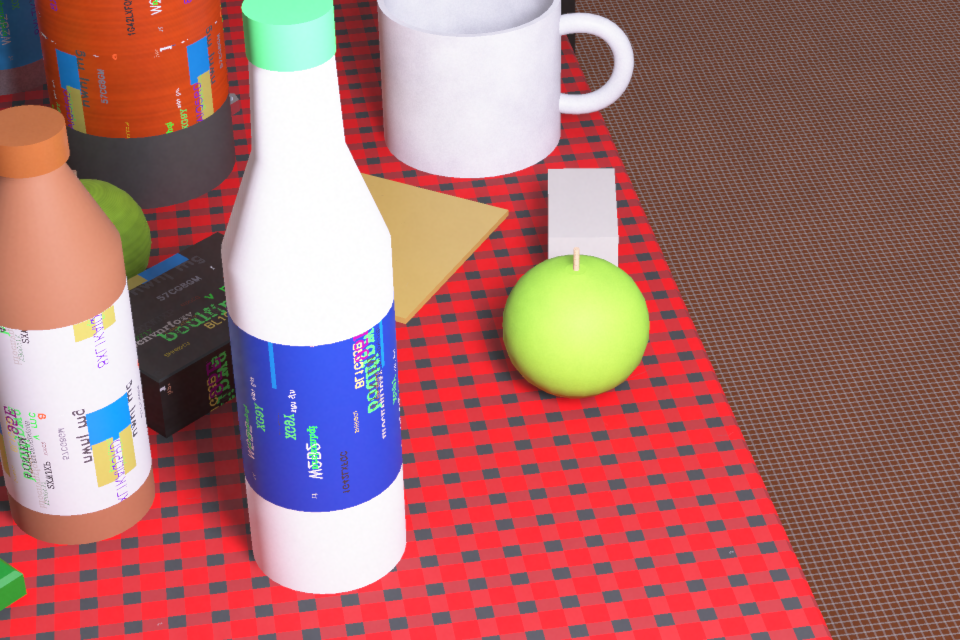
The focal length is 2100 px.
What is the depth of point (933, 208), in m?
2.643
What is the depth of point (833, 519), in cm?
215.0
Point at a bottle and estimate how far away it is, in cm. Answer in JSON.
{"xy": [65, 347], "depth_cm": 77.2}
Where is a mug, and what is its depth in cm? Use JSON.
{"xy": [483, 81], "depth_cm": 101.9}
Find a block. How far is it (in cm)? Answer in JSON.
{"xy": [582, 213], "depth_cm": 95.6}
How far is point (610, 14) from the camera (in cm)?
310.8
